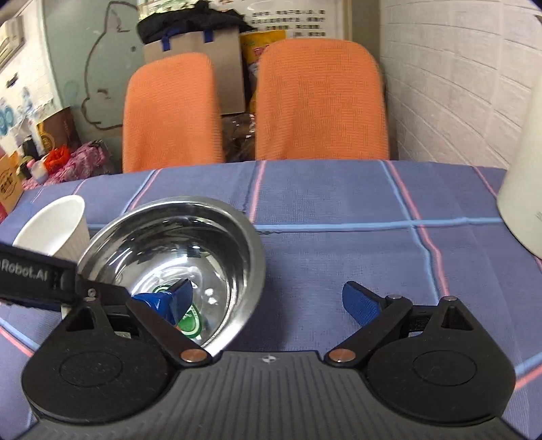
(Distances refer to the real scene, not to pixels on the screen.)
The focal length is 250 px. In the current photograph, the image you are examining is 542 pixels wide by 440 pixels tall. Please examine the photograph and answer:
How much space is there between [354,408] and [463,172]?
1.129 feet

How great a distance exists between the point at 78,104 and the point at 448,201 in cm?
181.3

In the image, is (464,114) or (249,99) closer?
(464,114)

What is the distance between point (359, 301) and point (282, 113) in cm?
63.9

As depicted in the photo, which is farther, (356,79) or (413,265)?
(356,79)

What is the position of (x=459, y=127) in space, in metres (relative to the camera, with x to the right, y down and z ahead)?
(0.434, -0.214, 0.429)

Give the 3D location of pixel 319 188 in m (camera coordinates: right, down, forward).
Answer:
(0.051, -0.033, 0.254)

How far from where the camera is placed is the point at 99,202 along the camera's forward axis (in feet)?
0.916

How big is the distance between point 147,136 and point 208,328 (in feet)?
2.429

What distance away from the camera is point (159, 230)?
18.4 cm

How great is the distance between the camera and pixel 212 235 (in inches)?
6.81

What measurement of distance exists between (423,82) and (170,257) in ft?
2.527

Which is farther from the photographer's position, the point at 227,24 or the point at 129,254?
the point at 227,24

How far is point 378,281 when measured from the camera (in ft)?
0.543

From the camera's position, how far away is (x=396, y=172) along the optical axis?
0.873ft

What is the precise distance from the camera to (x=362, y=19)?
2.518ft

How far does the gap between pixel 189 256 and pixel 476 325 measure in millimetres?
177

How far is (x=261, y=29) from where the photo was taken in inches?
33.83

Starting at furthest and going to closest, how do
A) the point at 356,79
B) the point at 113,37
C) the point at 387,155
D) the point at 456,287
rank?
the point at 113,37
the point at 387,155
the point at 356,79
the point at 456,287

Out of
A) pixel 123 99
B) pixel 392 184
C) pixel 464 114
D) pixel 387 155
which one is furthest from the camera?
pixel 123 99

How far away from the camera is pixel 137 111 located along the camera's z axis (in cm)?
67.4

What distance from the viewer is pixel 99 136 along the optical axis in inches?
50.36

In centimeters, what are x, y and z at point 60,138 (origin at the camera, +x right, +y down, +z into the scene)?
(-126.6, -50.3, 108.1)
